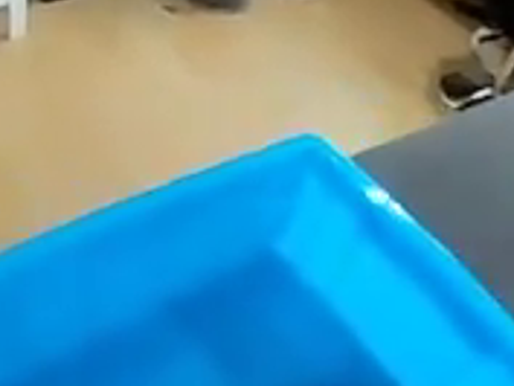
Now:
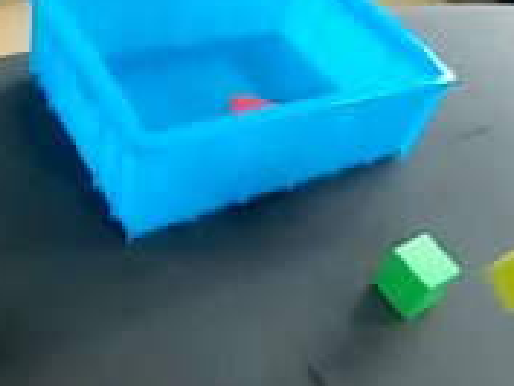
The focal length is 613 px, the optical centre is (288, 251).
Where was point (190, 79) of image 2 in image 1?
out of view
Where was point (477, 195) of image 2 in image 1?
out of view
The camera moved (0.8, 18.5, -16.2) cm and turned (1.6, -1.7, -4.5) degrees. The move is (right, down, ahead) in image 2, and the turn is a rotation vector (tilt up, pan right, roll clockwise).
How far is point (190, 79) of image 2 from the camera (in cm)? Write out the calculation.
In image 1: out of view, so can't triangulate
Depth by eye ≈ 40.1 cm
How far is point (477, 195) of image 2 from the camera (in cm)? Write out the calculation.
In image 1: out of view, so can't triangulate
Depth by eye ≈ 42.2 cm
